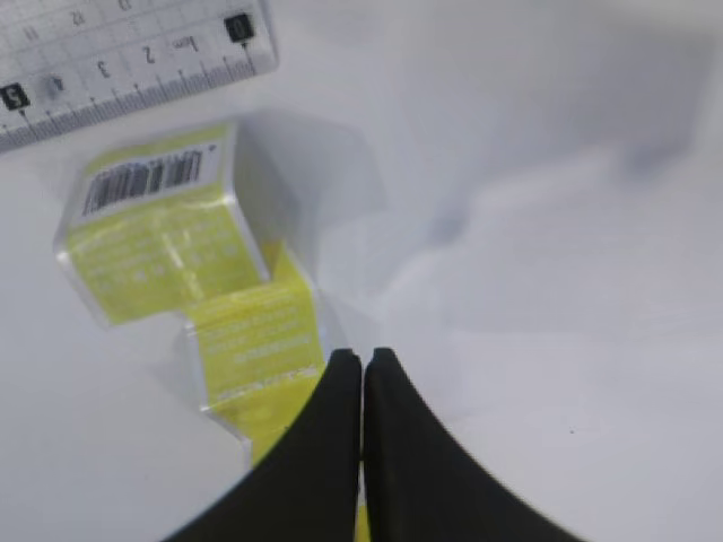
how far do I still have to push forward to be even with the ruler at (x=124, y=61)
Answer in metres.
0.03

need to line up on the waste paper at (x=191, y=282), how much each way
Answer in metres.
left: 0.03 / up: 0.02

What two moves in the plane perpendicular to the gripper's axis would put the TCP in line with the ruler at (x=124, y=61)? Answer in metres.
left: 0.05 / up: 0.06

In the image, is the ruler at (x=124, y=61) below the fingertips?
no

